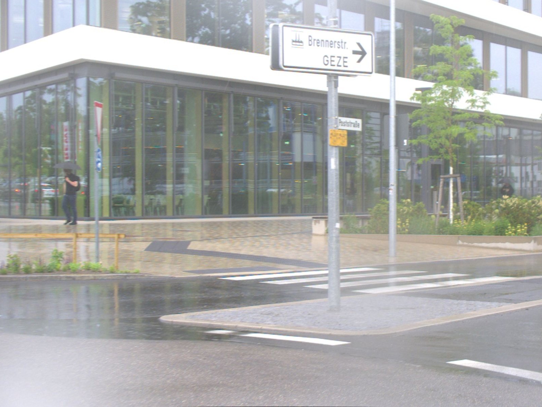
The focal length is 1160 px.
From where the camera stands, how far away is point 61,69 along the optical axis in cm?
3942

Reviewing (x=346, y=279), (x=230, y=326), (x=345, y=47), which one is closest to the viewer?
(x=230, y=326)

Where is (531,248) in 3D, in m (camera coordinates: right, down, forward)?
(6.35, 1.08, 28.29)

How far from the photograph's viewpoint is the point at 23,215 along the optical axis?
144 feet

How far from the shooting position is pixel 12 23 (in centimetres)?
4454

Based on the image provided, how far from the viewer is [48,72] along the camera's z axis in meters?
40.5

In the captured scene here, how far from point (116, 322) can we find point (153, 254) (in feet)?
13.9

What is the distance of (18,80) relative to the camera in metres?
42.9

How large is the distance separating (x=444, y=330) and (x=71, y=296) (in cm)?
920

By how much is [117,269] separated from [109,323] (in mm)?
1008

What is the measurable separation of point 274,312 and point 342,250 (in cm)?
1197

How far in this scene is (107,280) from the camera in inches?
752

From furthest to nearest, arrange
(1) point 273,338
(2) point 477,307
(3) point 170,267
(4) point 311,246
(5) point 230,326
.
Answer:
(4) point 311,246, (3) point 170,267, (2) point 477,307, (5) point 230,326, (1) point 273,338

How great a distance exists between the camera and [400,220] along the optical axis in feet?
103

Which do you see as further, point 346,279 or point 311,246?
point 311,246

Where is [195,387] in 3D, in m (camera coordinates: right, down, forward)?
(-0.57, 1.39, 8.89)

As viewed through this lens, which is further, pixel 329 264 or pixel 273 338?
pixel 329 264

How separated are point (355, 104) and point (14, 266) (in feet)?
104

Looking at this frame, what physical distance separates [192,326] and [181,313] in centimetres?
123

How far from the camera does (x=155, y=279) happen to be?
19.4 m

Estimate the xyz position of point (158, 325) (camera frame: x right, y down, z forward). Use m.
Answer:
(-1.32, 1.42, 13.63)

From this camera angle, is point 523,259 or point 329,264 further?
point 523,259

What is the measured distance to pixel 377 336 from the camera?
40.1ft
